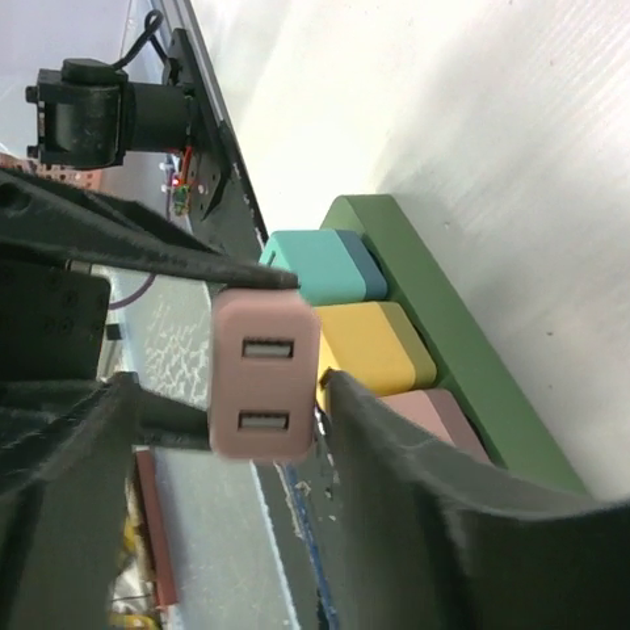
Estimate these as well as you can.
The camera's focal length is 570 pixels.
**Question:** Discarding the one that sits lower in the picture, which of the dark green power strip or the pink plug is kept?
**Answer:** the pink plug

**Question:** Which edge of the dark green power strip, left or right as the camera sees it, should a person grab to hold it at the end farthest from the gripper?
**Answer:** right

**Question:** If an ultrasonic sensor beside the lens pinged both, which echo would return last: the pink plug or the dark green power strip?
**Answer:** the dark green power strip

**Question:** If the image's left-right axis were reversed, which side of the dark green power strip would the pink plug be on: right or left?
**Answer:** right

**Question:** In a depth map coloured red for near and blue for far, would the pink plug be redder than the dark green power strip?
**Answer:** yes

